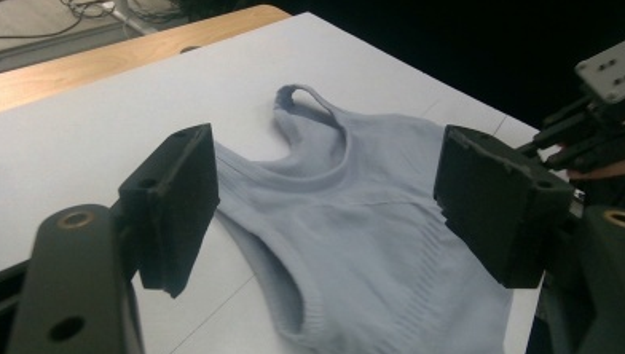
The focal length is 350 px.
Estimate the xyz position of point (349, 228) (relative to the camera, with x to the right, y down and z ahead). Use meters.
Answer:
(0.035, 0.049, 0.328)

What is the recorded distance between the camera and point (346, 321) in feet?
0.869

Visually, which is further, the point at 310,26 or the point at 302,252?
the point at 310,26

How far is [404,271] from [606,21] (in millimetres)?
1034

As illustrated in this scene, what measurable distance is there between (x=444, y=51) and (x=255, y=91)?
3.057 ft

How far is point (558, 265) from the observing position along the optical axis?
0.251 ft

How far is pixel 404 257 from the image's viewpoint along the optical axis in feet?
1.044

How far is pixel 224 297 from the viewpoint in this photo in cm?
25.6

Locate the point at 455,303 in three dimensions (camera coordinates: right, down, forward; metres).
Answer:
(0.122, 0.108, 0.296)

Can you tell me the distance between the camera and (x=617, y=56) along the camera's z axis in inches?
12.30

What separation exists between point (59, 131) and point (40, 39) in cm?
165.1

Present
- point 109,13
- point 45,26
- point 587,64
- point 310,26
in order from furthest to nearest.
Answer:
1. point 109,13
2. point 45,26
3. point 310,26
4. point 587,64

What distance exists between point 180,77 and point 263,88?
0.104 metres

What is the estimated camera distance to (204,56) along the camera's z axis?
47.5 centimetres

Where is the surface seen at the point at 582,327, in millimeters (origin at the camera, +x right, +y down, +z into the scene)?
(52, 29, 67)

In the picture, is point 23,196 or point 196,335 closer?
point 196,335

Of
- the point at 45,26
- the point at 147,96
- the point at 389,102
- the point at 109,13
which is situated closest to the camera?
the point at 147,96

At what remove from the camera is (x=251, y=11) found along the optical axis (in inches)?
25.89

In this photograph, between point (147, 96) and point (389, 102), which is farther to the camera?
point (389, 102)

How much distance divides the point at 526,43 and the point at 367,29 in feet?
1.735

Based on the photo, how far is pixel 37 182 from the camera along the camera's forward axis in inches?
11.30

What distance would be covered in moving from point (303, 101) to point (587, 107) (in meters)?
0.306

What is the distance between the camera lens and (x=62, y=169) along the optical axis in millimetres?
301
